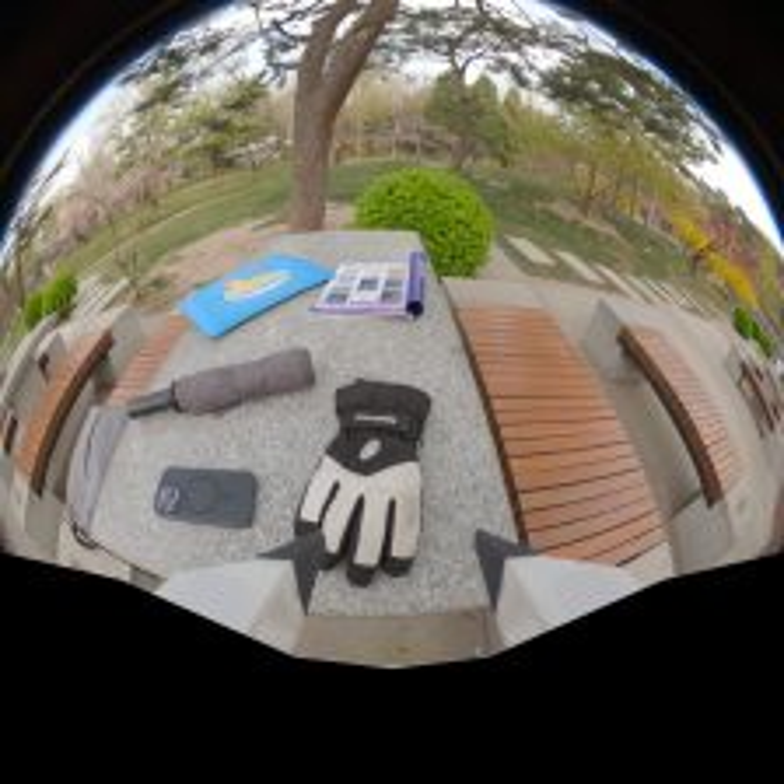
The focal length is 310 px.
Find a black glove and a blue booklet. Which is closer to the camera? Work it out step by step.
Black glove: at (369, 509), depth ≈ 27.0 cm
Blue booklet: at (225, 302), depth ≈ 57.4 cm
Compare the depths: 27.0 < 57.4
Answer: black glove
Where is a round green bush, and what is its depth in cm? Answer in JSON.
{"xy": [453, 225], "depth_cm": 170.2}
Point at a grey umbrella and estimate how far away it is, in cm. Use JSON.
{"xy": [215, 390], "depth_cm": 37.3}
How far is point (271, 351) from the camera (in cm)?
49.7
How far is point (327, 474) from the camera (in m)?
0.30
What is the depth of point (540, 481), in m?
0.71
